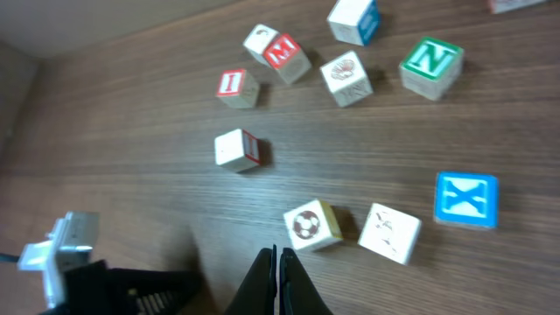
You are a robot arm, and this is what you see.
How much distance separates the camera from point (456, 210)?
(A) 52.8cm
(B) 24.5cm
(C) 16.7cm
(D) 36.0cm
(C) 16.7cm
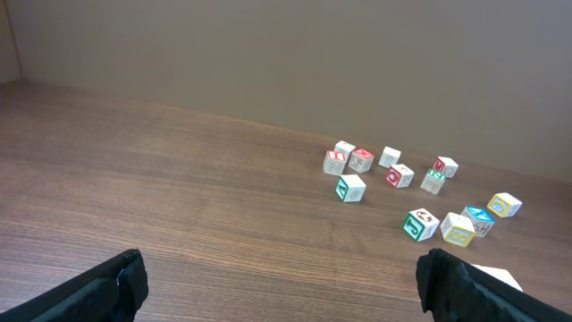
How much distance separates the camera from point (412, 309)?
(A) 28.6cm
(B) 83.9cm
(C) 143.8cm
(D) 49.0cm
(A) 28.6cm
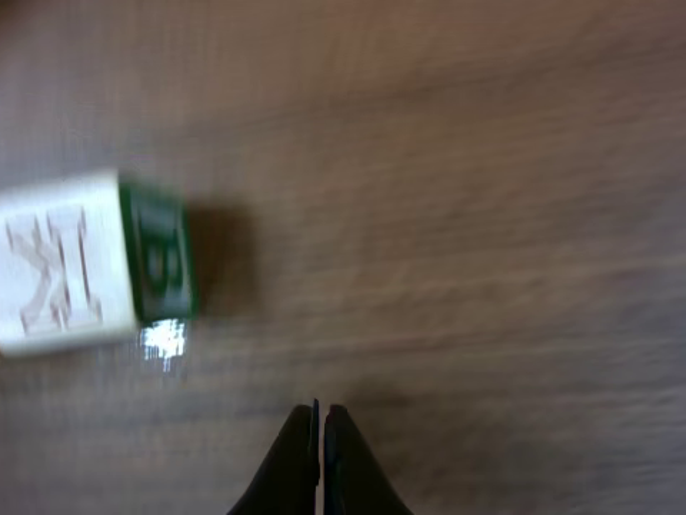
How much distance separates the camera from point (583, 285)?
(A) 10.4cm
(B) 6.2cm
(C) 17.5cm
(A) 10.4cm
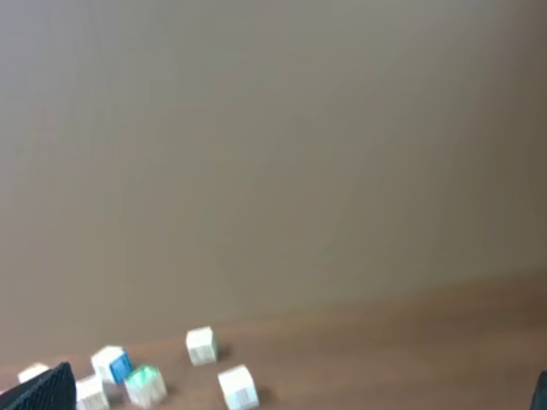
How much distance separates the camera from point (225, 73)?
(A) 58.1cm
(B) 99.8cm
(A) 58.1cm
